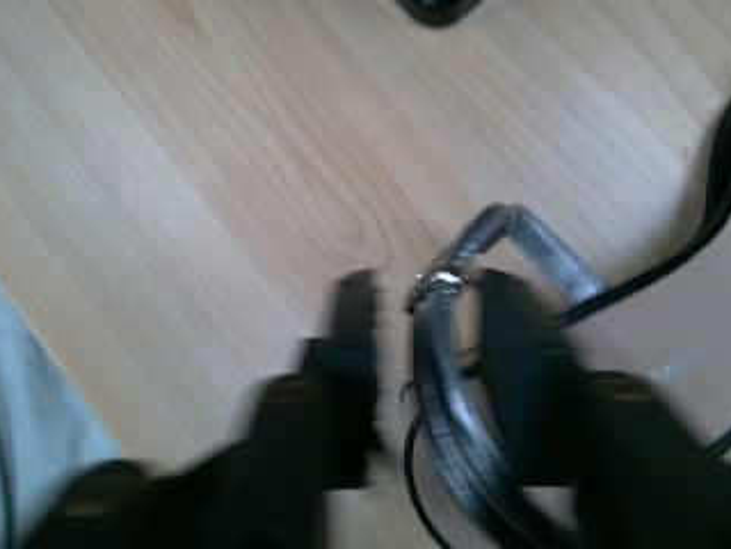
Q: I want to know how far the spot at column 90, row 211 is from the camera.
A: About 19.0 cm.
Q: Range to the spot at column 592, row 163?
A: Around 16.8 cm.
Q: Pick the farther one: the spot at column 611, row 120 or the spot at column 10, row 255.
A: The spot at column 10, row 255 is deeper.
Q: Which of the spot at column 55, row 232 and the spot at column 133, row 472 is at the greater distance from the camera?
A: The spot at column 55, row 232, I'd say.
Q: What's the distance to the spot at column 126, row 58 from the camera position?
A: The spot at column 126, row 58 sits about 19.2 cm away.
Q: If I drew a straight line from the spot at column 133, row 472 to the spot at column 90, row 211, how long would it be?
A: I get 15.6 cm.
